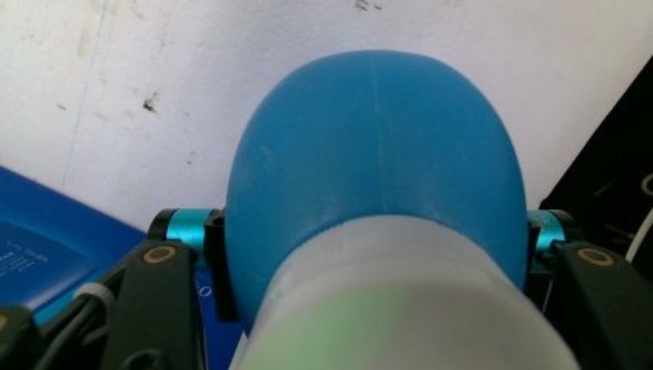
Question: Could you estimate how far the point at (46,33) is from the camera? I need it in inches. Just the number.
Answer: 8.0

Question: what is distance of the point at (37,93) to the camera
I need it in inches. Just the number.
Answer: 8.4

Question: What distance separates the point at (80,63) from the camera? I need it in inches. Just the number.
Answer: 8.1

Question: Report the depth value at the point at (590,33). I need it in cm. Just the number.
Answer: 19.0

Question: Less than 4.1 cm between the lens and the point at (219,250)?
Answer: No

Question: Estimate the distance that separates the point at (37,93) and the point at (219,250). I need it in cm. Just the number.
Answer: 20.7

